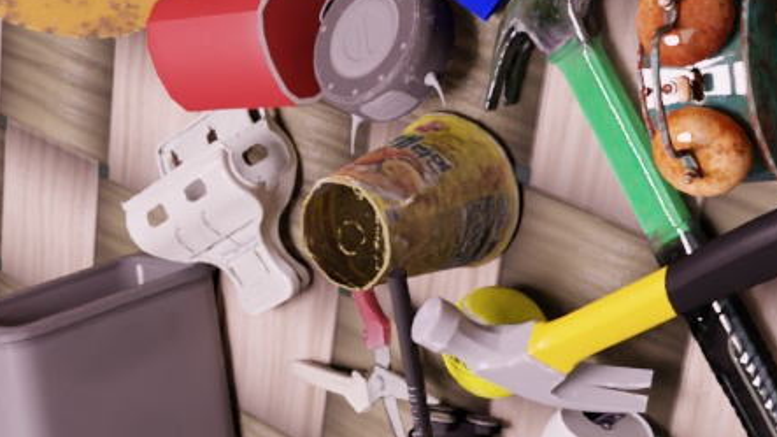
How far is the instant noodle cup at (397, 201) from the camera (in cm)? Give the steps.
Opposite edges: (298, 225), (517, 177)
Physical size: about 13.4 cm
Size in the image = sqrt((517 - 298)^2 + (225 - 177)^2) = 224 px
Focal length: about 1610 px
Distance = focal length * physical size / size in the image = 1610 * 13.4 / 224 = 96.3 cm
